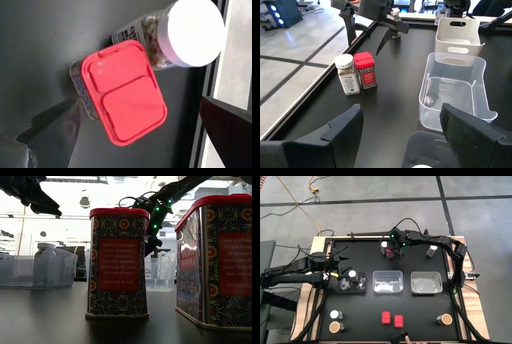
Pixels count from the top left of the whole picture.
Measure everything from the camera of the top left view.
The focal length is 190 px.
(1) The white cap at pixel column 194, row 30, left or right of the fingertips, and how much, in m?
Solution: 0.030 metres to the right, roughly.
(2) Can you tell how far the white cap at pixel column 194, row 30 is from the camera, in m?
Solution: It's roughly 0.118 metres from the lens.
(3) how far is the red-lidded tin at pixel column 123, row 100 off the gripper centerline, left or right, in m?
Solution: Approximately 0.014 metres to the left.
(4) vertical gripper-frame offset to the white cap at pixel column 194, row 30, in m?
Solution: Should be 0.038 metres up.
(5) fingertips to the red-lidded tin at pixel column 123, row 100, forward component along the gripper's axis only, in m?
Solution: Looks like 0.022 metres.
